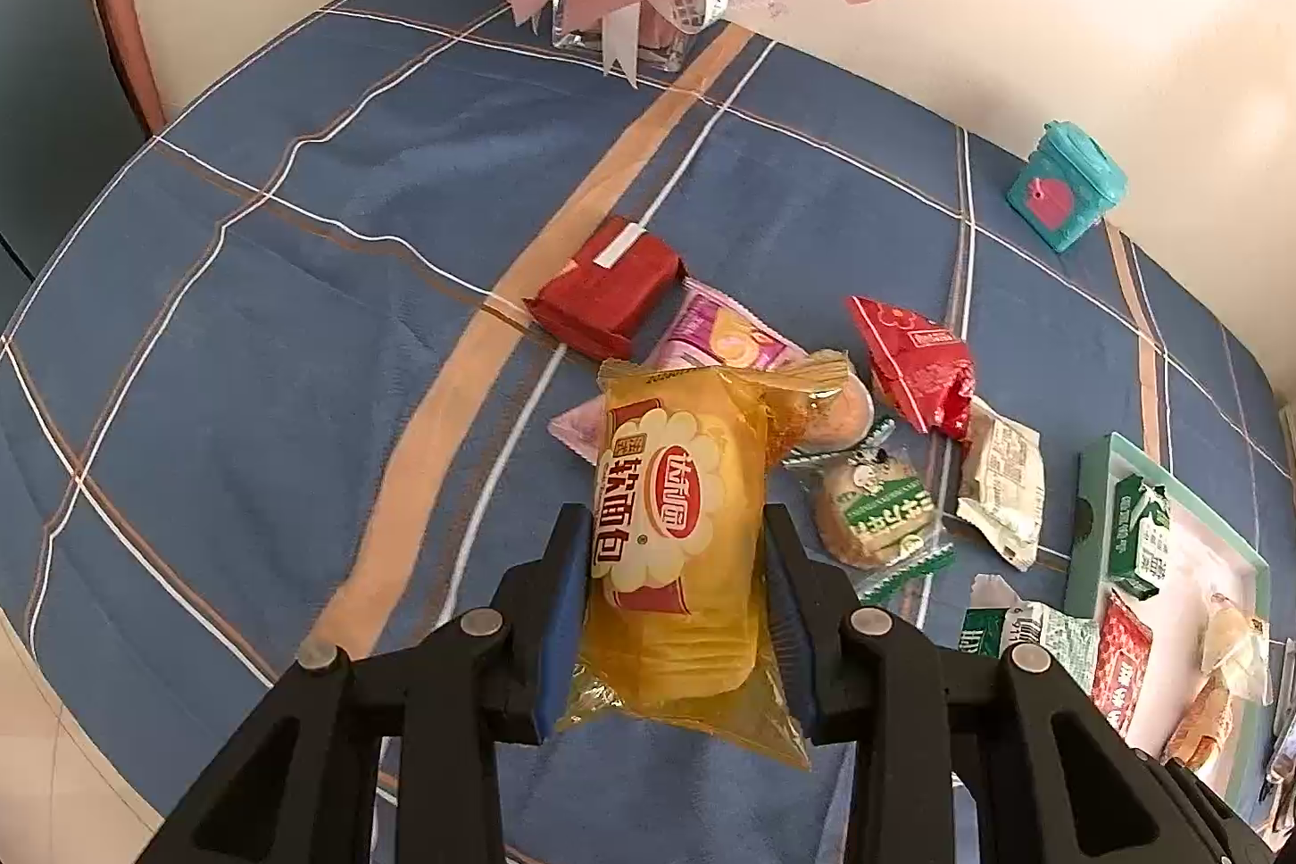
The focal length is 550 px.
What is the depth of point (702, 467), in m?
0.115
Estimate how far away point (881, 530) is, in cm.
21.3
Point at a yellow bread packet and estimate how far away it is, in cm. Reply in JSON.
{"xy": [672, 535], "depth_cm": 10.8}
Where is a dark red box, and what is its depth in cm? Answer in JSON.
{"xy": [605, 285], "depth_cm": 24.5}
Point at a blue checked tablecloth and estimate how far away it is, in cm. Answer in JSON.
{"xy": [270, 320], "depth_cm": 22.9}
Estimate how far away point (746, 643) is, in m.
0.105
